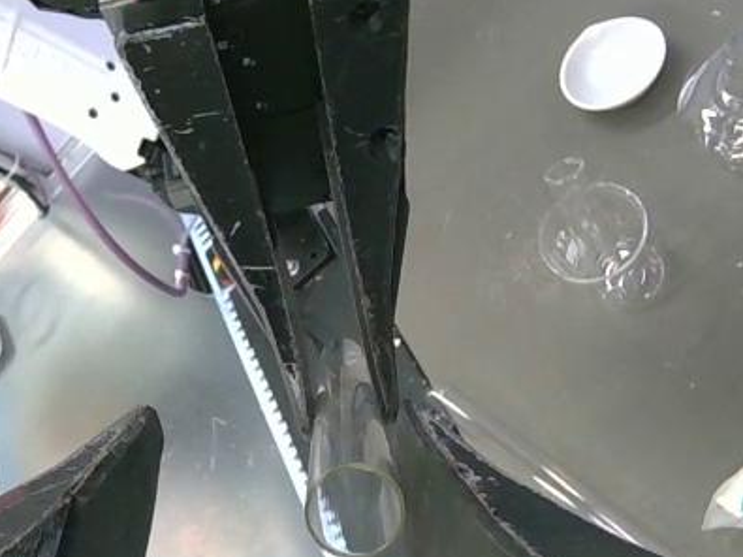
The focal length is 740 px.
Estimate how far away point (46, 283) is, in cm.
84.7
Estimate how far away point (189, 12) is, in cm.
16.1
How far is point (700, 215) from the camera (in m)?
0.43
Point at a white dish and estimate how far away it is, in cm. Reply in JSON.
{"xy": [616, 59], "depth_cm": 47.4}
